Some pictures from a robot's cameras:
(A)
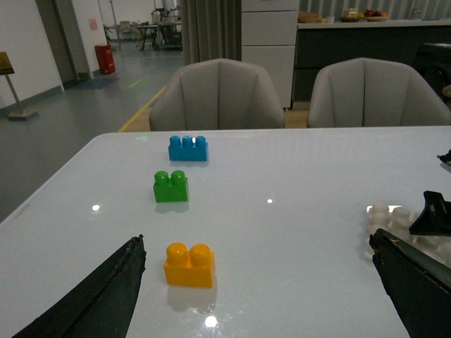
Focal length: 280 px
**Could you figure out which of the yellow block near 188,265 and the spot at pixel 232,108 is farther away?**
the spot at pixel 232,108

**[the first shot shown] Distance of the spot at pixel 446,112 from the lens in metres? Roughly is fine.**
roughly 0.92 m

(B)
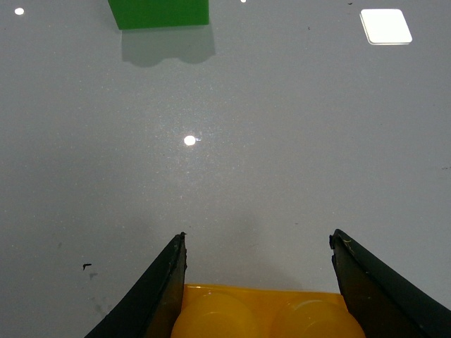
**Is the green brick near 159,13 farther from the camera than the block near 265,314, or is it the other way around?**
the green brick

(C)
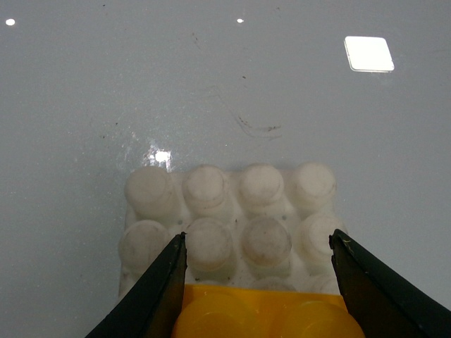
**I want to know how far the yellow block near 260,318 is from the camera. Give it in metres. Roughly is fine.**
roughly 0.08 m

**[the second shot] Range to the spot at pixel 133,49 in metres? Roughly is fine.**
roughly 0.19 m

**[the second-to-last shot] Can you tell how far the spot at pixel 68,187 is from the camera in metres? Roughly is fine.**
roughly 0.15 m

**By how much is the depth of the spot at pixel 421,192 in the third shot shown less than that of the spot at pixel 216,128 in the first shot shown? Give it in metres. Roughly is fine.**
0.88 m

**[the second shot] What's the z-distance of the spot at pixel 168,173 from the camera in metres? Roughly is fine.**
roughly 0.16 m

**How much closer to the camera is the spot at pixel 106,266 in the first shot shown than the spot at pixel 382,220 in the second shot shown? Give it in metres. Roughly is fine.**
0.07 m

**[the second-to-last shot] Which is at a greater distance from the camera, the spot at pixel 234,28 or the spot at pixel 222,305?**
the spot at pixel 234,28

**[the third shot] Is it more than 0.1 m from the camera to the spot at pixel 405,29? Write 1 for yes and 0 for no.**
1

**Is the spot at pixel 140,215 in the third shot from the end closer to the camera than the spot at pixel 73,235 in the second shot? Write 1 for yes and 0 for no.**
0

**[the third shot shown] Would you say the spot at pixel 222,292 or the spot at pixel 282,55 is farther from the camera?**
the spot at pixel 282,55

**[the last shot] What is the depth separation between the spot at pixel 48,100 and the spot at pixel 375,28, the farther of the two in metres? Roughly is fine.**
roughly 0.05 m

